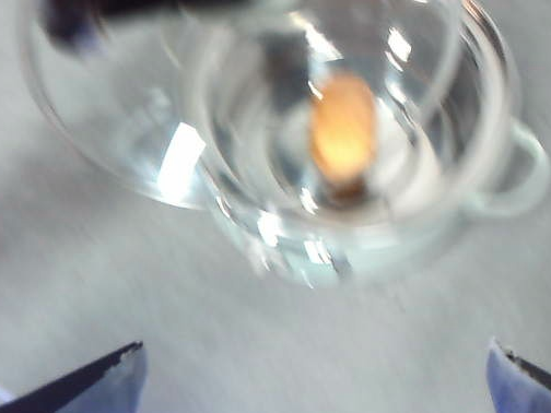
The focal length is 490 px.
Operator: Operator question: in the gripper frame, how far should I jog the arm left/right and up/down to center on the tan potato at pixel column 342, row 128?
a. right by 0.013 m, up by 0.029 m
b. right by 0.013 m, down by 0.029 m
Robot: a
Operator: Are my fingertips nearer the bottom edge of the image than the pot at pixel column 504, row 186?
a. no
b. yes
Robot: b
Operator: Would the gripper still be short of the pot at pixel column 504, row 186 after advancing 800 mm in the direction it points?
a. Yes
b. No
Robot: b
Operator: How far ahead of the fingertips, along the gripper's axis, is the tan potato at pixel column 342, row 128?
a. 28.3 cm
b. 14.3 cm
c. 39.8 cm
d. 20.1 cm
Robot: a
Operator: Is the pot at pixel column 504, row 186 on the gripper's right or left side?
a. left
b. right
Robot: b
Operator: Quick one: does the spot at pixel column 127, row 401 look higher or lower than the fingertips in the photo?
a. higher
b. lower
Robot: b
